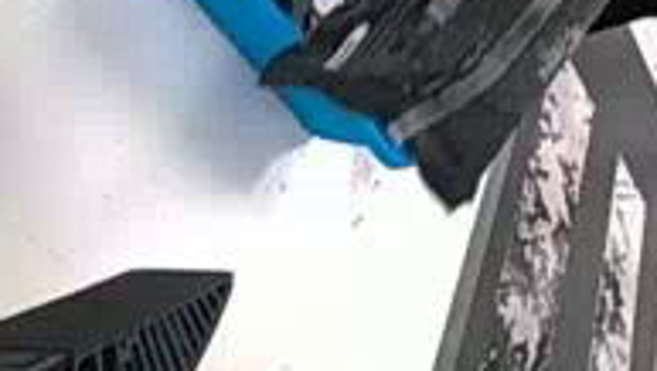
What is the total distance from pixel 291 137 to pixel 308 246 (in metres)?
0.075

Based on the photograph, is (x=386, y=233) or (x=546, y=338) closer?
(x=386, y=233)

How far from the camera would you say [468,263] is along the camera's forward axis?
215.5 cm

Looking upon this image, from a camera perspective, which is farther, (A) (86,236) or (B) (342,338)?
(B) (342,338)

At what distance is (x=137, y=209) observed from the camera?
425 millimetres

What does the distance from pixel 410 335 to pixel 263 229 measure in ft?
0.561

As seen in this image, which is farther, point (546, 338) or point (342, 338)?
point (546, 338)

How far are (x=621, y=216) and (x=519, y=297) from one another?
1145 millimetres

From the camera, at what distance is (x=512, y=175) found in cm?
243.4

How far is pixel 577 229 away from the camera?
2815 millimetres

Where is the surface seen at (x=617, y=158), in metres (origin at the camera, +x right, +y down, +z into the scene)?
(1.344, -0.118, 3.290)

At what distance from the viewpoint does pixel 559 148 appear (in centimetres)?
277.9

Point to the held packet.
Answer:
[498, 25]

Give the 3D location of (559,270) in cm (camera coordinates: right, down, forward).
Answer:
(84.0, 31.6, 263.7)

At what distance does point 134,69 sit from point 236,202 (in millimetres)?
101

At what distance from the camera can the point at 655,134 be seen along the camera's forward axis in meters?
3.864

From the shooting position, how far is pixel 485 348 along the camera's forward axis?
217.7 centimetres

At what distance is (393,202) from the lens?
596mm
